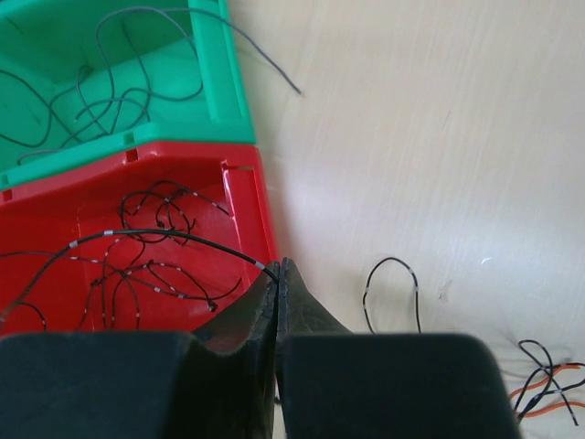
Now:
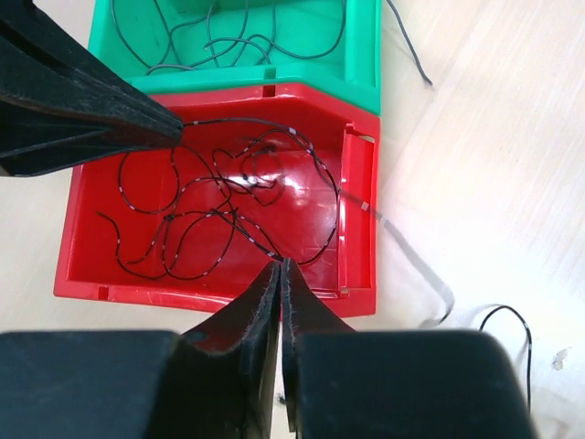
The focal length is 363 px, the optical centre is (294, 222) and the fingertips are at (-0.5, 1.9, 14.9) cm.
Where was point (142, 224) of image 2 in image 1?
[68, 296]
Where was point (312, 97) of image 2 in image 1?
[174, 150]
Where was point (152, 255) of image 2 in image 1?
[89, 323]
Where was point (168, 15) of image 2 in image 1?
[43, 88]
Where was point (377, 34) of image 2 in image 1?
[232, 64]
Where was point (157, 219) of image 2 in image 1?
[86, 287]
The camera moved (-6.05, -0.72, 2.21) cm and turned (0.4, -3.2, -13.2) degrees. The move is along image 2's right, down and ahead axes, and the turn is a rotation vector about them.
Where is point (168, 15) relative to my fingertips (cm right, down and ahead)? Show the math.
Match in image 1: (43, 88)
Lens distortion: small
Without the rotation = (43, 88) rotated by (-0.4, 3.2, 13.2) degrees = (107, 46)
Parallax in x = 107 - 168 = -61 px
Pixels from centre = 107 - 294 = -187 px
Depth = (focal length * move right - pixels from centre * move ahead) / parallax = (363 * (-6.05) - (-187) * 2.21) / (-61) = (-2196.15 - (-413.27)) / (-61) = -1782.88 / (-61) = 29.2 cm
Right of the camera ~ -10.3 cm
Down from the camera ~ -16.8 cm
Offset = (right, down, depth) - fingertips = (-10.3, -16.8, 29.2) - (-0.5, 1.9, 14.9) = (-9.8, -18.7, 14.3) cm
Between the fingers? no
